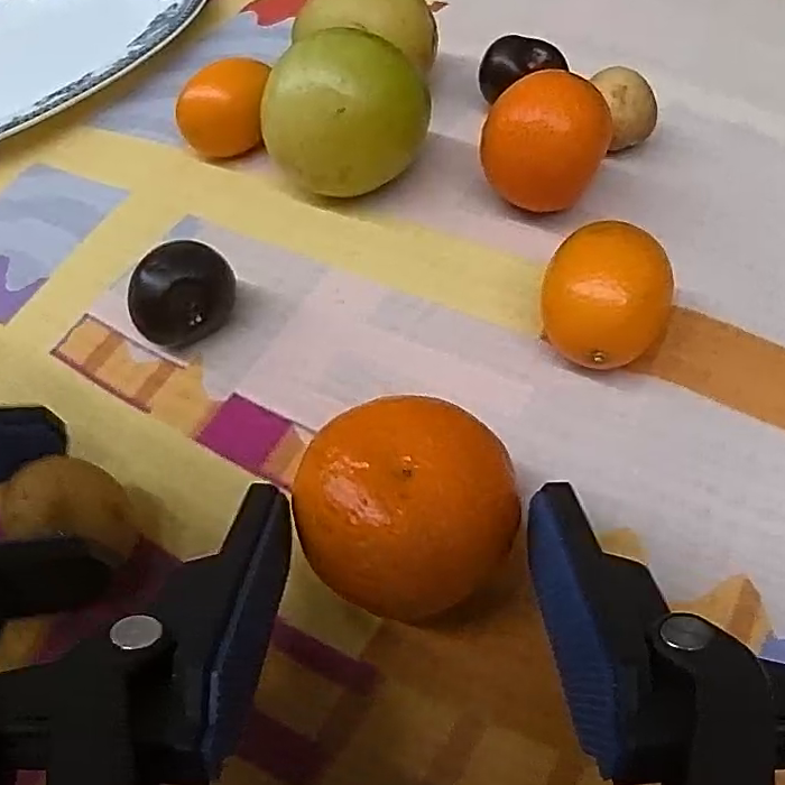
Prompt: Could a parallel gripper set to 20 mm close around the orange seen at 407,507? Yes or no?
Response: no

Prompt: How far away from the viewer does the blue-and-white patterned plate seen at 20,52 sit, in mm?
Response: 300

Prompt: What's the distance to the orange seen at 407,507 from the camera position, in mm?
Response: 106

